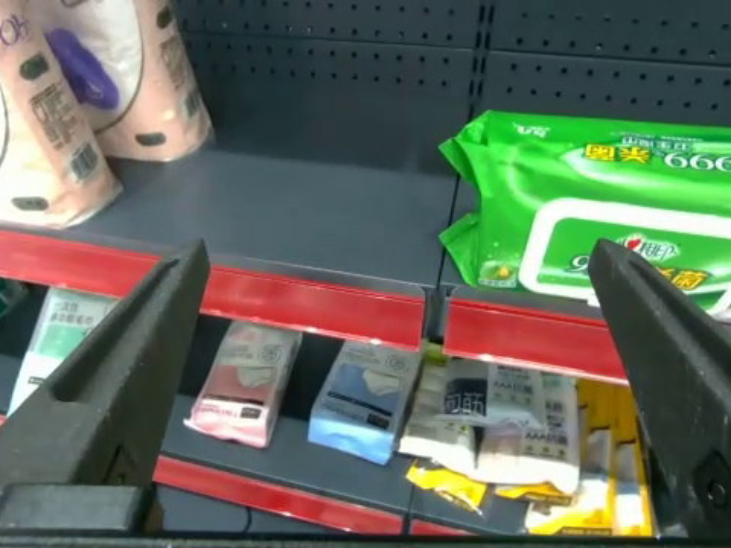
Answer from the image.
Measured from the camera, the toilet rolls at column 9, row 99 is 0.33 metres away.
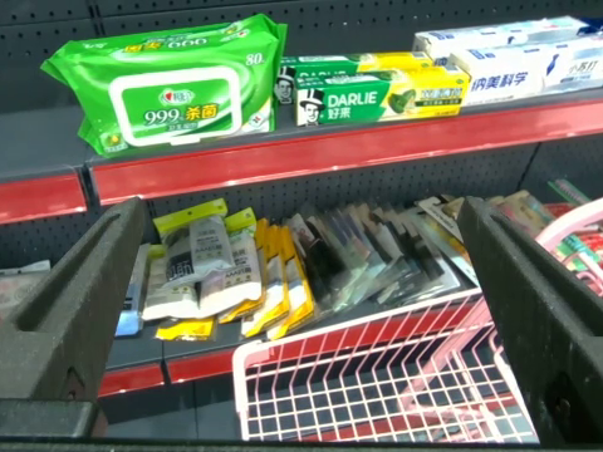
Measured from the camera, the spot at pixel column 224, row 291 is 0.74 metres away.
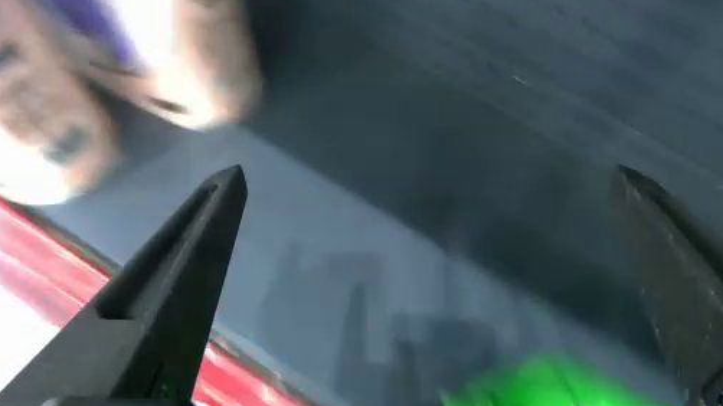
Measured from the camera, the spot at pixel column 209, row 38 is 0.32 metres away.
